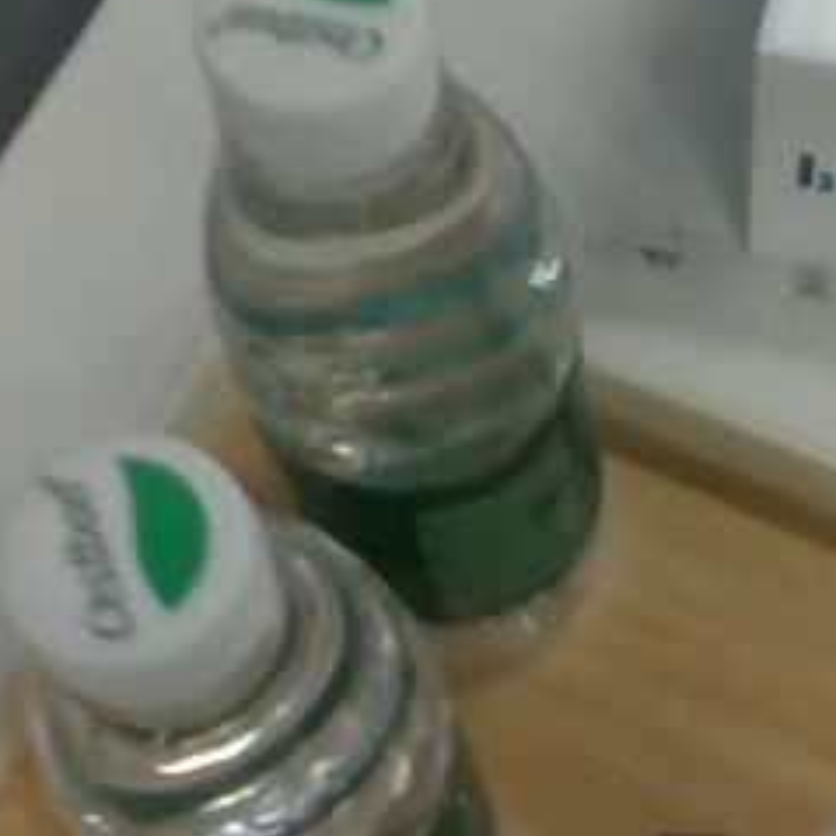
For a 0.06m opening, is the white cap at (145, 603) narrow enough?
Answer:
yes
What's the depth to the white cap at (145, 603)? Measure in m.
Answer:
0.253m
